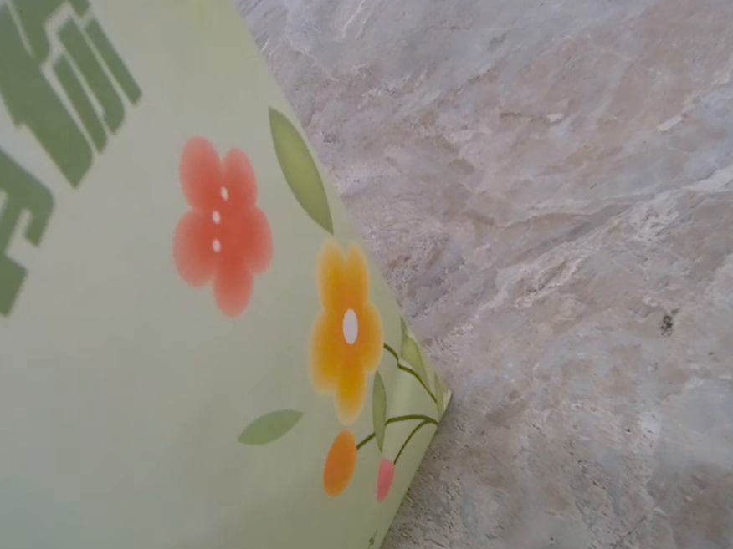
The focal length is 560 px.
Question: Work out how far point (5, 140) is from the camera's viewpoint.
Answer: 3.2 in

Question: How far does the camera sit from point (593, 382)?
Answer: 8.5 in

Question: depth from camera for point (372, 387)
Answer: 6.8 in

Question: How far is point (723, 285) from where the picture was taken?
Answer: 8.6 in

Question: Between point (541, 466) and point (561, 114), which is further from where the shot was taken?
Answer: point (561, 114)

Question: Let me know the depth of point (459, 209).
Answer: 11.7 in

Question: How far off is point (5, 140) from point (541, 466)?
Answer: 7.5 in

